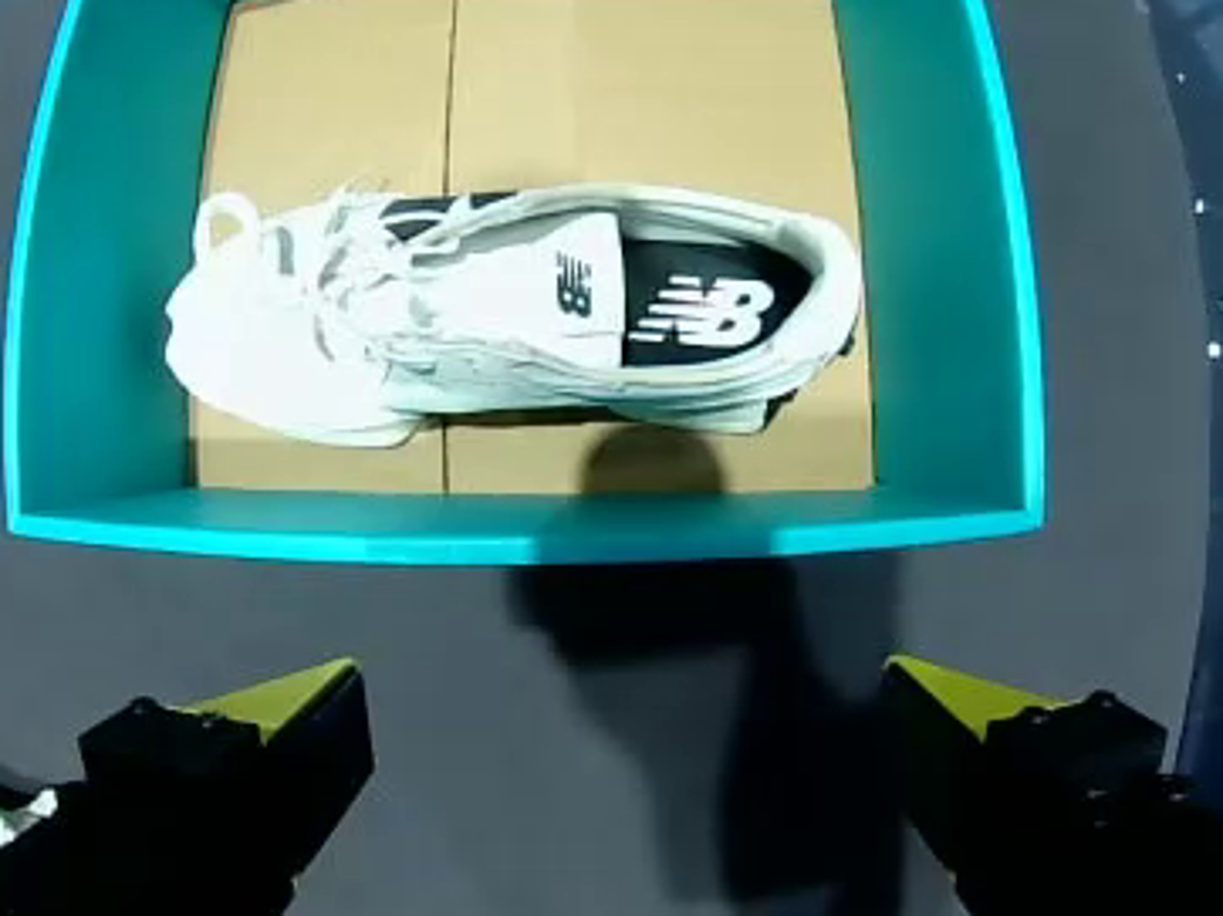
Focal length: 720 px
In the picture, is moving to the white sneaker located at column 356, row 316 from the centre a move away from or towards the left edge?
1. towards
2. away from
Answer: 1. towards
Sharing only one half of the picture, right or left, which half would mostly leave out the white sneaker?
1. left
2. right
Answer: 2. right
